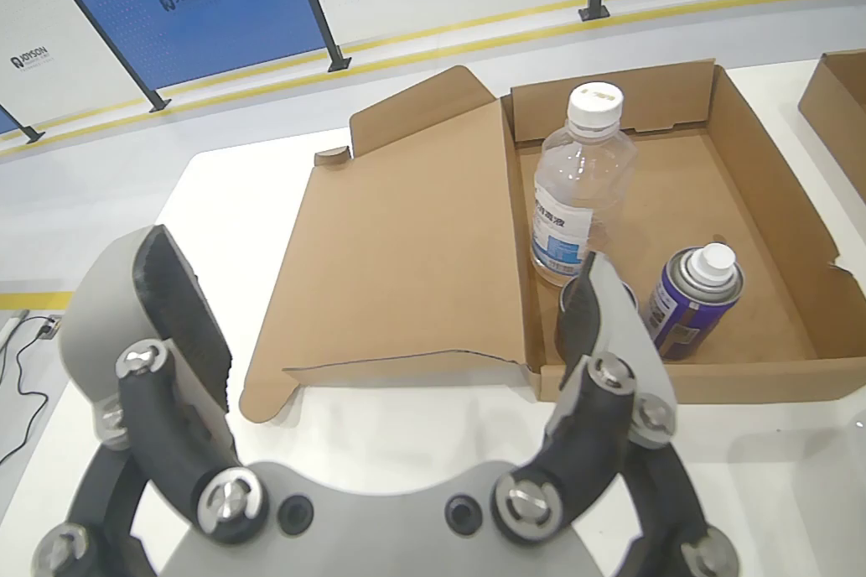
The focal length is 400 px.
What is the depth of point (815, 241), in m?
0.270
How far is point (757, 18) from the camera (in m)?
1.685
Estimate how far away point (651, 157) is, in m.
0.418
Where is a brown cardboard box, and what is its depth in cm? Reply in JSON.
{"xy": [407, 270], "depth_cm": 37.2}
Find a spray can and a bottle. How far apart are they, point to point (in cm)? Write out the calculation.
Spray can: at (702, 283), depth ≈ 23.2 cm
Bottle: at (586, 163), depth ≈ 25.3 cm
Gap in the image plane ≈ 9.6 cm
Depth gap = 25.3 − 23.2 = 2.1 cm
Distance = √(gap in the image plane² + depth gap²) = √(9.6² + 2.1²) = 9.8 cm
